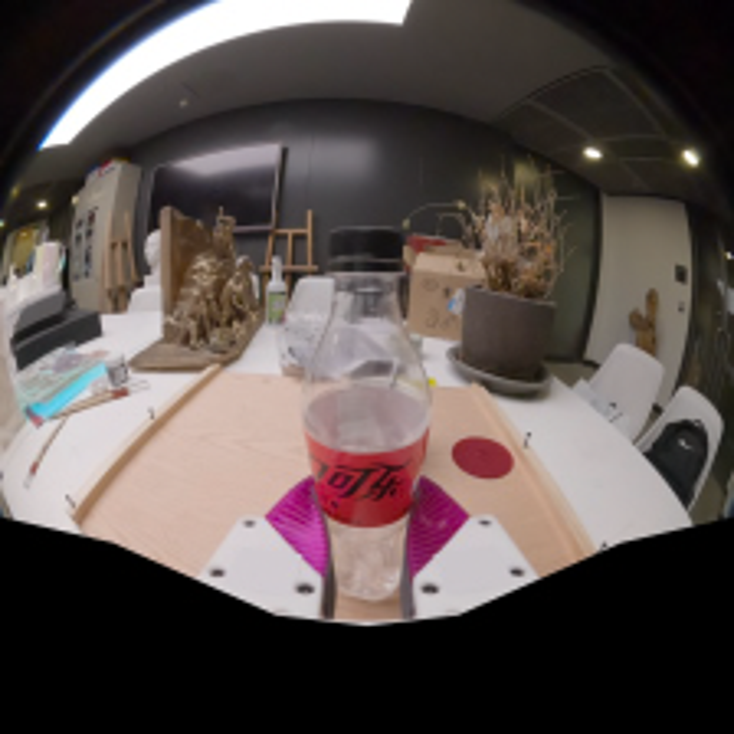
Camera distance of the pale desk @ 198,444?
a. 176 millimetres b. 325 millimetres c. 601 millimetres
b. 325 millimetres
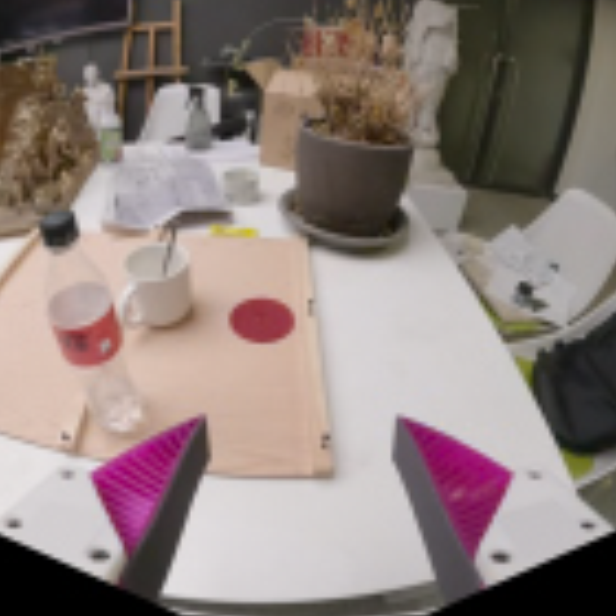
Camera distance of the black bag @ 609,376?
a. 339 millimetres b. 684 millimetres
b. 684 millimetres
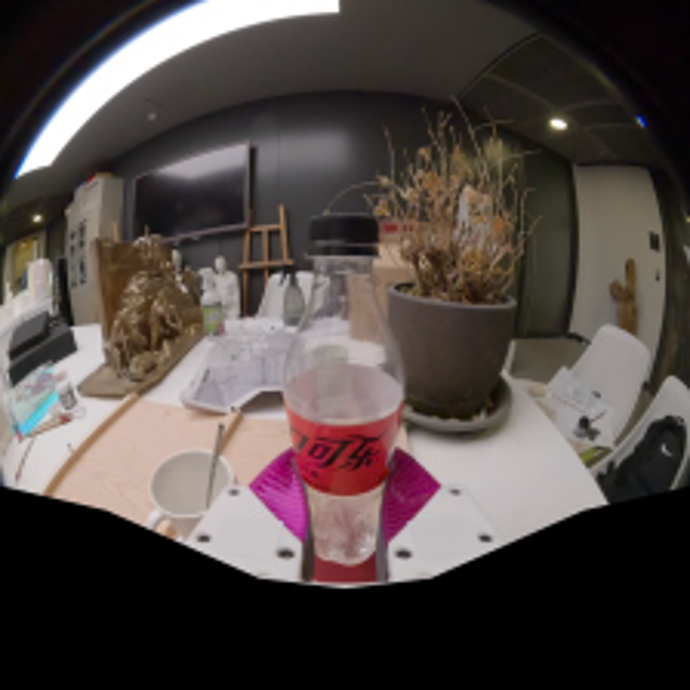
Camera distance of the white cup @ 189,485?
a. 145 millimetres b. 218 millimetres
b. 218 millimetres
